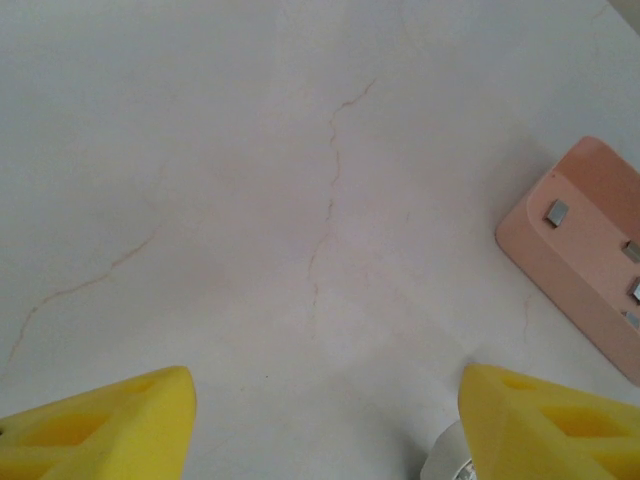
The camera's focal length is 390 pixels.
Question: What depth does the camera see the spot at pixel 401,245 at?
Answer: 286 mm

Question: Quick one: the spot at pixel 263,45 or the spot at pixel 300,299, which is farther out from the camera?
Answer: the spot at pixel 263,45

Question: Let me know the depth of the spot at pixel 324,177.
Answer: 291 mm

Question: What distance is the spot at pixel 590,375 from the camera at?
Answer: 287 mm

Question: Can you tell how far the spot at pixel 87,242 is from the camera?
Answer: 229 mm

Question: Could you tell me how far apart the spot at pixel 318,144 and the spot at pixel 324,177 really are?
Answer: 29 mm

